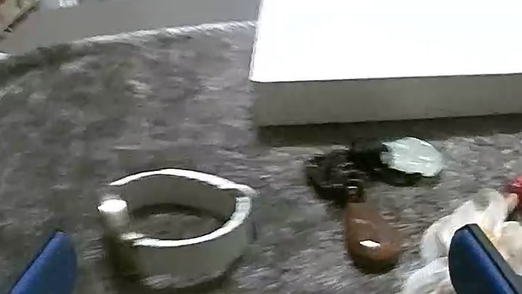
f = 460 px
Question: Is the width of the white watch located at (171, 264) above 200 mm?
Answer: no

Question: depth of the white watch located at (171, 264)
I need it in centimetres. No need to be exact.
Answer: 19 cm

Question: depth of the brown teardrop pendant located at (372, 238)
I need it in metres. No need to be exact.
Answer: 0.20 m

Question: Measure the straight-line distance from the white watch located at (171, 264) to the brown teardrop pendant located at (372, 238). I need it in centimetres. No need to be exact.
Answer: 9 cm

